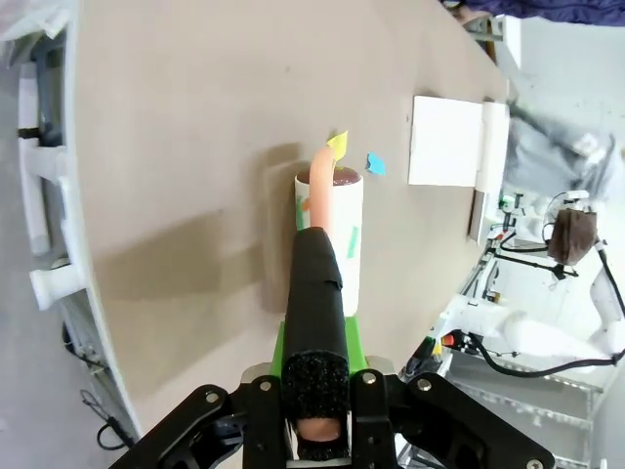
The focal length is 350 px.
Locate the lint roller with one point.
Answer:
(331, 245)

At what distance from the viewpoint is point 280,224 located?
231 mm

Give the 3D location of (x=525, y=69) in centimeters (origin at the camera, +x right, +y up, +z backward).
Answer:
(228.0, 201.6, -305.8)

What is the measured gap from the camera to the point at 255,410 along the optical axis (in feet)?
0.299

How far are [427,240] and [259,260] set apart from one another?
14.23 inches

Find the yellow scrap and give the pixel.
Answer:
(337, 145)

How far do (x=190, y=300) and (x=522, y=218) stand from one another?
2.501 meters

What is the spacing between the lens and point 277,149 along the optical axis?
21.0 cm

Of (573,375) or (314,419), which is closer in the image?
(314,419)

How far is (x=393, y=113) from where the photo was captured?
325 millimetres

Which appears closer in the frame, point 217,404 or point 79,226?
point 217,404

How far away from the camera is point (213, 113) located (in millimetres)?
165

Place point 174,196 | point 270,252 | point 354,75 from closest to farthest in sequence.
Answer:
point 174,196
point 270,252
point 354,75

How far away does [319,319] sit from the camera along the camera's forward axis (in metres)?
0.116

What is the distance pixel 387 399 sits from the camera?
0.305ft

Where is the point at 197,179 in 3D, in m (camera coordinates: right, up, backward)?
(-0.061, 0.037, -0.168)

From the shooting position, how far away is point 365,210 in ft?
1.069

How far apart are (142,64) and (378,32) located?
22.4 centimetres

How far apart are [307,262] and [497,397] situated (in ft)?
14.232
